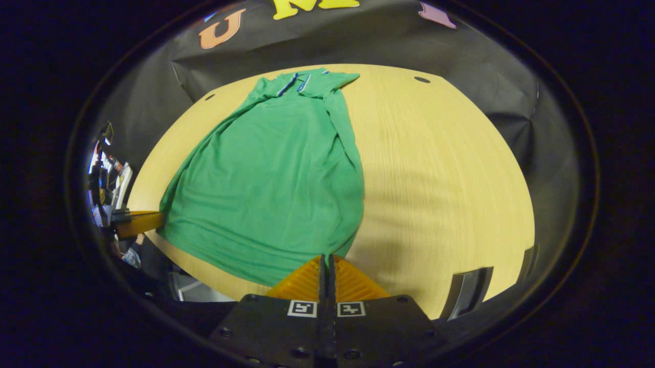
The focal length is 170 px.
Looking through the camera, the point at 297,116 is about 250 millimetres away.
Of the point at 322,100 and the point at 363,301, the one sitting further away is the point at 322,100.
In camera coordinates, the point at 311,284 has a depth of 90 millimetres.
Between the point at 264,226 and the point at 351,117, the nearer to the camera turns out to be the point at 264,226.
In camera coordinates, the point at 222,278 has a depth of 132 millimetres.
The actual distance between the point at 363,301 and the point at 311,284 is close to 40 millimetres.
